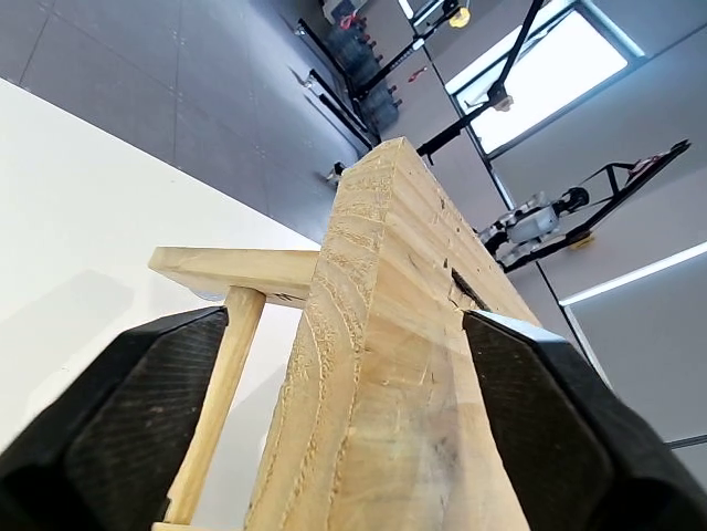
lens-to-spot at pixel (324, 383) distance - 8.3 cm
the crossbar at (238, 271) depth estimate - 14.5 cm
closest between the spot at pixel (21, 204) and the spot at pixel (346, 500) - the spot at pixel (346, 500)
